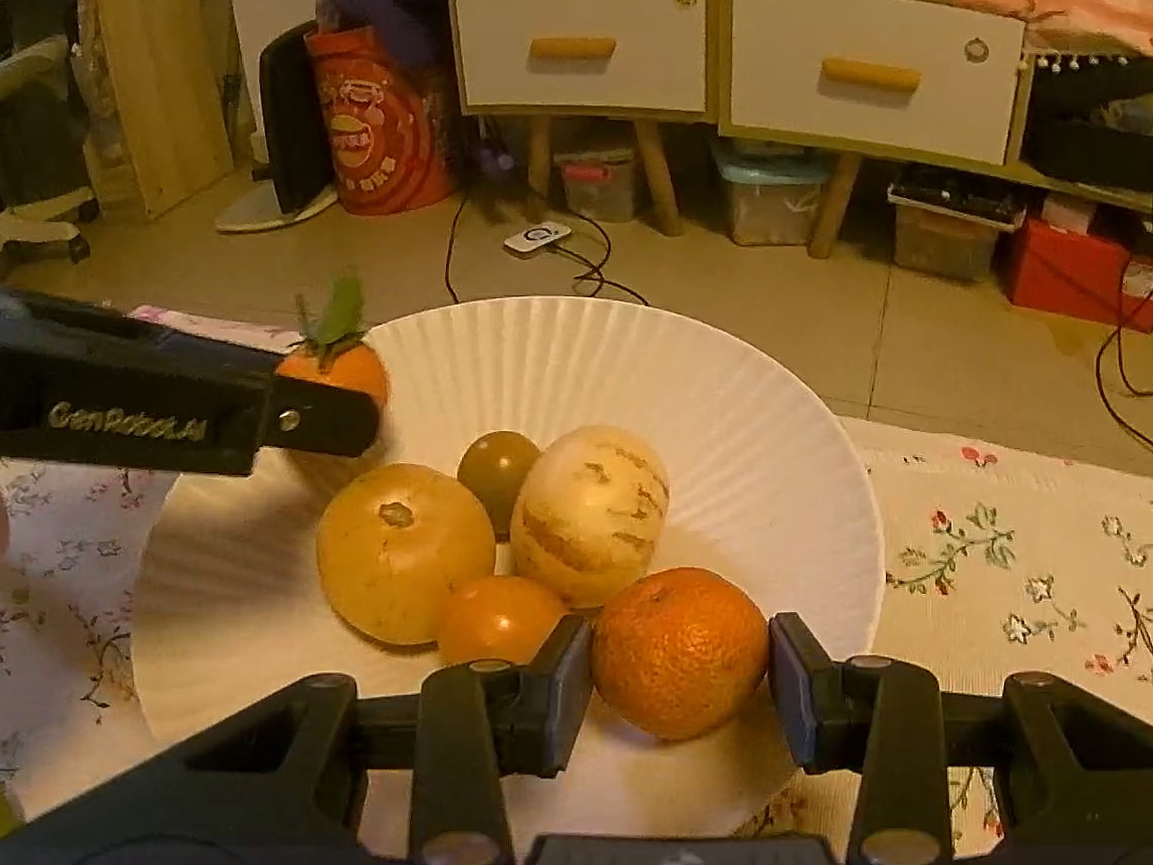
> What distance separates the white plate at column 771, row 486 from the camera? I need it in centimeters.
Roughly 21.5 centimeters.
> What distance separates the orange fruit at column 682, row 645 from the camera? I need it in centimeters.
Roughly 13.2 centimeters.
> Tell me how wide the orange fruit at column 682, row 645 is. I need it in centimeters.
Roughly 3.3 centimeters.
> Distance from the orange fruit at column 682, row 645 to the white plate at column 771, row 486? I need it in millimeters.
Roughly 91 millimeters.
